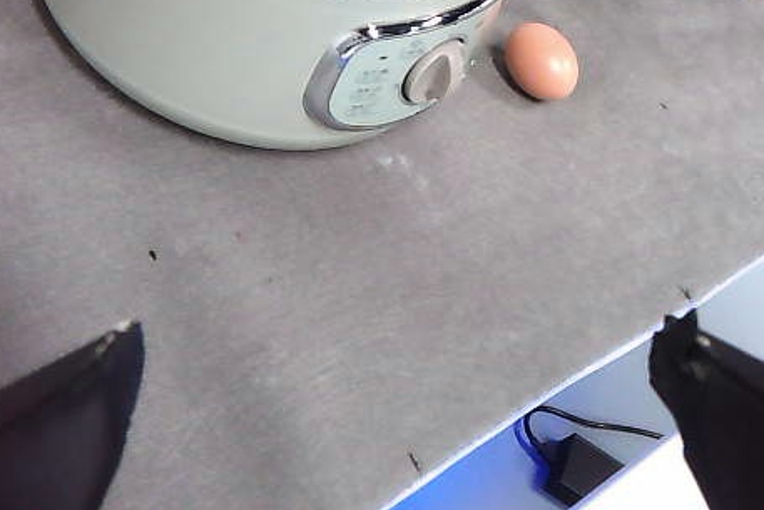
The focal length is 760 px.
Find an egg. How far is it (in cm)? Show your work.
Pixel: (540, 56)
Endpoints: (512, 32), (571, 91)
Span in pixels = sqrt((571 - 512)**2 + (91 - 32)**2) = 83 px
True span ~ 5.8 cm
Depth = focal length * true span / span in pixels = 760 * 5.8 / 83 = 53.1 cm
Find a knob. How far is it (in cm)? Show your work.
Pixel: (435, 74)
Endpoints: (406, 98), (464, 54)
Span in pixels = sqrt((464 - 406)**2 + (98 - 54)**2) = 73 px
True span ~ 3.8 cm
Depth = focal length * true span / span in pixels = 760 * 3.8 / 73 = 39.6 cm
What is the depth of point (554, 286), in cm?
44.4
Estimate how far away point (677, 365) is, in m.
0.124
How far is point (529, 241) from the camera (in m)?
0.456
